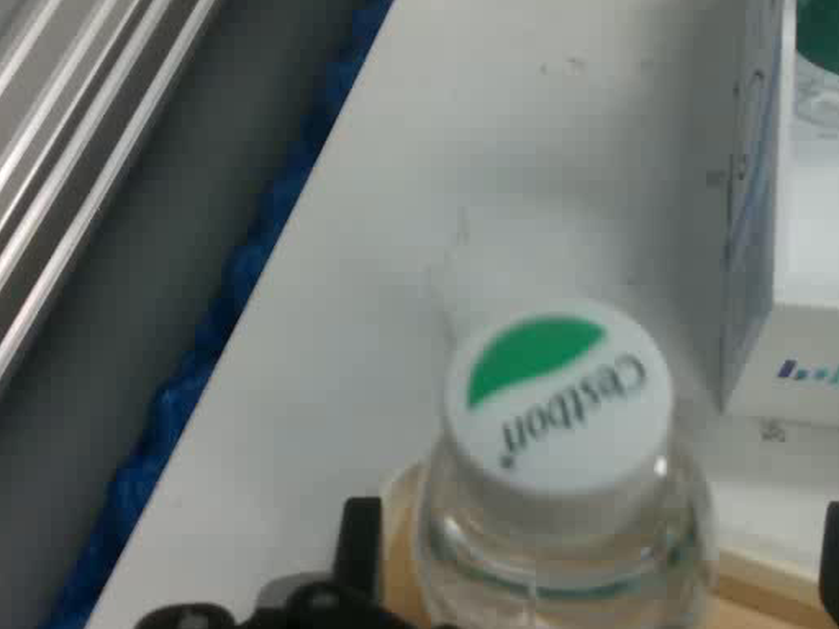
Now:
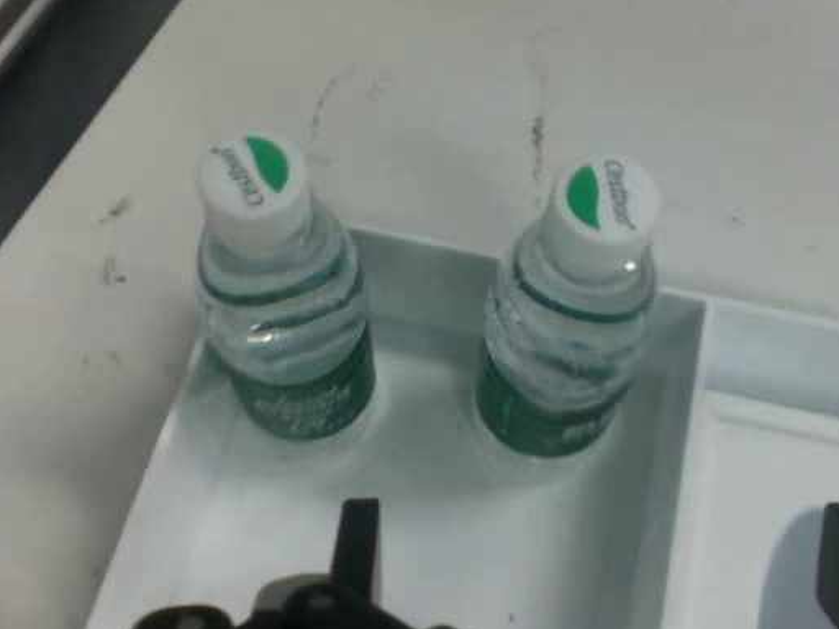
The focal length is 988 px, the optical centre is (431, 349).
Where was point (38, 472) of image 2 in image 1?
[524, 191]
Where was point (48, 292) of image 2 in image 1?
[475, 14]
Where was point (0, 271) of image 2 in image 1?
[414, 2]
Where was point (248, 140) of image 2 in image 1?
out of view
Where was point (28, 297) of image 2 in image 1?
[454, 22]
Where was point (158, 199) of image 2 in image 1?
out of view
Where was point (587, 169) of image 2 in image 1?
out of view
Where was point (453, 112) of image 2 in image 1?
out of view
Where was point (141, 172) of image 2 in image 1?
out of view
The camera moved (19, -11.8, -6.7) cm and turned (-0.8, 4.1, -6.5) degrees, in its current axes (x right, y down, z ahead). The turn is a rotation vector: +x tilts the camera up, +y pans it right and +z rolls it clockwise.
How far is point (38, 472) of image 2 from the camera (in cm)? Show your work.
Same point in image 1: (524, 191)
Lens distortion: small
With the camera's turn undone = (524, 191) rotated by (0.8, -4.1, 6.5) degrees = (471, 185)
Disparity in x = 471 - 38 = 433 px
Pixels from centre = 471 - 431 = 40 px
Depth = (focal length * move right - pixels from centre * move ahead) / disparity = (988 * 19 - 40 * (-6.7)) / 433 = (18772 - (-268)) / 433 = 19040 / 433 = 44.0 cm
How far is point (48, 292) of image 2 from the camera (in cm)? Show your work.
Same point in image 1: (475, 14)
Lens distortion: small
With the camera's turn undone = (475, 14) rotated by (0.8, -4.1, 6.5) degrees = (443, 2)
Disparity in x = 443 - 48 = 395 px
Pixels from centre = 443 - 431 = 12 px
Depth = (focal length * move right - pixels from centre * move ahead) / disparity = (988 * 19 - 12 * (-6.7)) / 395 = (18772 - (-80.4)) / 395 = 18852.4 / 395 = 47.7 cm
